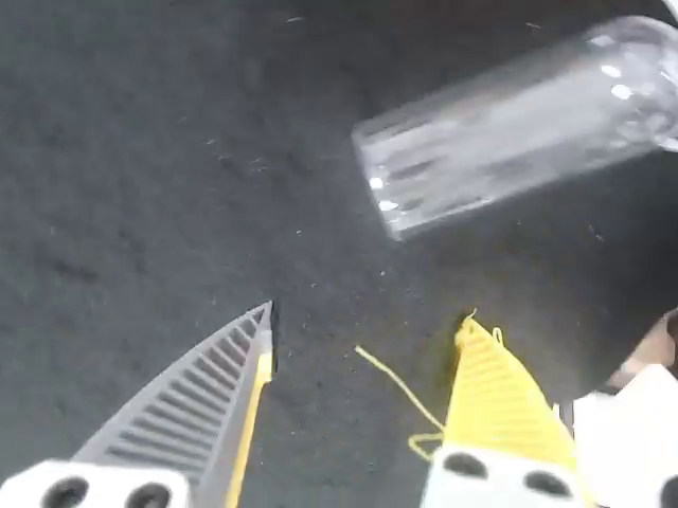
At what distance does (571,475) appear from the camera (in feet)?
0.239

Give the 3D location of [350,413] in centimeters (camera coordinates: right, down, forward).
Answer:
(1.2, 7.9, 22.9)

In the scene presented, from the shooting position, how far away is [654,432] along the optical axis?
217mm

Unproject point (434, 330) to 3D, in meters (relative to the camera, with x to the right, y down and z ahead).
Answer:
(0.047, 0.036, 0.208)

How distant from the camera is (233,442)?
0.303 feet

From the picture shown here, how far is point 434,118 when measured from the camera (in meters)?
0.173

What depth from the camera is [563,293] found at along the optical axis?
19.7 cm

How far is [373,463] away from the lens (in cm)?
23.9

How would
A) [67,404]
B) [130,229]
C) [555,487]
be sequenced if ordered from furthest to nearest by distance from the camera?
1. [67,404]
2. [130,229]
3. [555,487]

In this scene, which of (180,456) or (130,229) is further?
(130,229)

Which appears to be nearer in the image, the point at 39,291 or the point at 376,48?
the point at 376,48

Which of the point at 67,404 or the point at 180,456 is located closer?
the point at 180,456

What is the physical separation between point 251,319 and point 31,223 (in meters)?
0.139

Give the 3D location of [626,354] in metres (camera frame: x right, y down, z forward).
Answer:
(0.128, 0.046, 0.205)

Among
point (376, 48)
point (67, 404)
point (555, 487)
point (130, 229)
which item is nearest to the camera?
point (555, 487)

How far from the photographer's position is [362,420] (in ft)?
0.755

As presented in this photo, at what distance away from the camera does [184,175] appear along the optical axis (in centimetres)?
19.2

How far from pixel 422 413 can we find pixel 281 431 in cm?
6.9

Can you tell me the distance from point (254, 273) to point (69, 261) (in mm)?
82

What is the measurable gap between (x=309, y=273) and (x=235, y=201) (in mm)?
43

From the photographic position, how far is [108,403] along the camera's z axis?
240 mm

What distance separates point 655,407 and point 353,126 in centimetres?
18.1

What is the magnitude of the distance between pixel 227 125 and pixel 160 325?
3.83 inches
